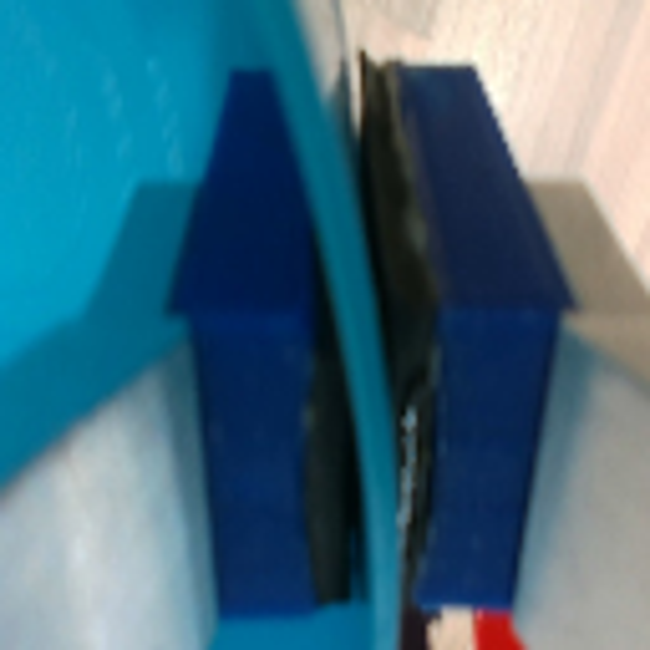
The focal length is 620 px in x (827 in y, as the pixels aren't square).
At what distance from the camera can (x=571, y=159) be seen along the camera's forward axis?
0.769 feet

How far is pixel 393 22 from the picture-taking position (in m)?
0.219

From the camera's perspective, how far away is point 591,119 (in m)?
0.230

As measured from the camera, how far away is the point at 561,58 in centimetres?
22.3

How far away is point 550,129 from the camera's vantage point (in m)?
0.231

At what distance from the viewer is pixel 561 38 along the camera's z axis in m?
0.220

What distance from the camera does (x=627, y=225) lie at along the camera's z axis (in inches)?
9.58

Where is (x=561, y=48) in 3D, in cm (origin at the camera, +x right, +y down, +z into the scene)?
(8.2, -7.2, 22.2)

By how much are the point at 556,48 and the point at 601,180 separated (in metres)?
0.042

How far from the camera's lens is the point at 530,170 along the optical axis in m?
0.236

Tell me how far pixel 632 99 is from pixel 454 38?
6.7 cm

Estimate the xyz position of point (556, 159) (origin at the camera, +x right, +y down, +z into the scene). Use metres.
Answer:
(0.085, -0.045, 0.234)

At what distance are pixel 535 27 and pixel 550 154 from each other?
3.5 cm

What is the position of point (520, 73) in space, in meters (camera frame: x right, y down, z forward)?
(0.069, -0.066, 0.224)

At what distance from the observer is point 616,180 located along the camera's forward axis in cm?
23.7
